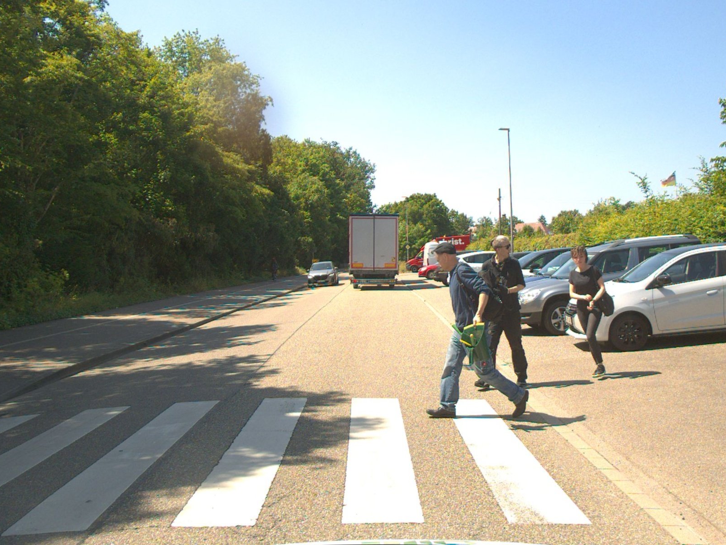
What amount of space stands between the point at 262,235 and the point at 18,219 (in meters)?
42.4

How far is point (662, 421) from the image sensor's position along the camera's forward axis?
6799 mm

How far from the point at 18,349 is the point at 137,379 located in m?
4.89

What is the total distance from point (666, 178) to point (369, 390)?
41.9 metres

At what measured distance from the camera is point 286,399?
8.43 meters

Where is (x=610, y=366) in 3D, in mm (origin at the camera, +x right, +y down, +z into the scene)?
(3160, 1149, 9303)

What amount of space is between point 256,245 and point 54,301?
38.1 metres

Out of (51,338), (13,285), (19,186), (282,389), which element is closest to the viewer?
(282,389)

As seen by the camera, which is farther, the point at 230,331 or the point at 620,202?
the point at 620,202

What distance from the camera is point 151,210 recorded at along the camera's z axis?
35.2 m

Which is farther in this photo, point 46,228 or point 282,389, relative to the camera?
point 46,228

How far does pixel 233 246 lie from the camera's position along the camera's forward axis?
167 ft

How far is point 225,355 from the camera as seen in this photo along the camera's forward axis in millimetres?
12823

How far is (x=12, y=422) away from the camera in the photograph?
8241 millimetres

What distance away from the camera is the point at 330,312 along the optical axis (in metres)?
21.8

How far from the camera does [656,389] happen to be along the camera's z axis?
26.9ft

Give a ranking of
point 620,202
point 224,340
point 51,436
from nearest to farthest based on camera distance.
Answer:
point 51,436
point 224,340
point 620,202

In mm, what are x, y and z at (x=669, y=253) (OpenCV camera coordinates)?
(4965, -299, 11761)

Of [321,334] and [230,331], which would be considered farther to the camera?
[230,331]

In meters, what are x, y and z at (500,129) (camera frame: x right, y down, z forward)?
(8.04, -7.96, 42.62)

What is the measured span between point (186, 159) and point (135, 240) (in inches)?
227

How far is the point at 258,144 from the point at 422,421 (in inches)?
2282

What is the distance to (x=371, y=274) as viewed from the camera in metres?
40.6
